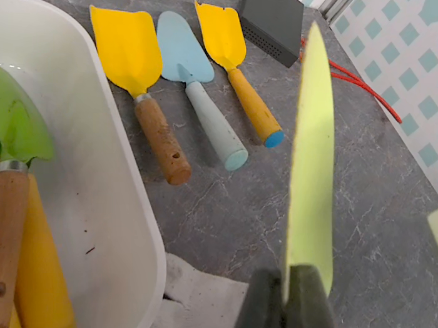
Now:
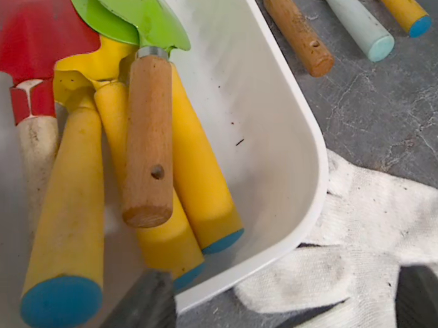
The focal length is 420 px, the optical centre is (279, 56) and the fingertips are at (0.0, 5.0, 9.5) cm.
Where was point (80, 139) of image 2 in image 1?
out of view
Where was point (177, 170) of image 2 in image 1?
[19, 285]
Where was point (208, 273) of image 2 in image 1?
out of view
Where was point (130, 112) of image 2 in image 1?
out of view
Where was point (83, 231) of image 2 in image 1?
out of view
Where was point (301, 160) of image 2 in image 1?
[142, 272]
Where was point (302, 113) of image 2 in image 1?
[148, 226]
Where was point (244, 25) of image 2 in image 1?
[107, 136]
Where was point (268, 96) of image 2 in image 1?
[120, 208]
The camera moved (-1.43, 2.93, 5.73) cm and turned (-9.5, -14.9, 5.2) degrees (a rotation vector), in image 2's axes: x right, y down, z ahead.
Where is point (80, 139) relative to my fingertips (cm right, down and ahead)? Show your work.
Same point in image 1: out of view, so can't triangulate
Estimated depth ≈ 20.4 cm
Right of the camera ≈ -9.7 cm
Down from the camera ≈ 3.8 cm
Offset = (right, down, depth) − fingertips = (-9.7, 3.8, 20.4) − (0.0, 5.0, 9.5) = (-9.7, -1.2, 10.9) cm
Is that point where the fingertips would close? no
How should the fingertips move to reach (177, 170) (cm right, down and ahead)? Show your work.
Same point in image 1: (19, 285)
Lens distortion: small, but non-square pixels can throw off triangulation
Estimated depth ≈ 22.1 cm
Right of the camera ≈ -5.4 cm
Down from the camera ≈ 5.6 cm
Offset = (right, down, depth) − fingertips = (-5.4, 5.6, 22.1) − (0.0, 5.0, 9.5) = (-5.4, 0.6, 12.6) cm
Is that point where the fingertips would close? no
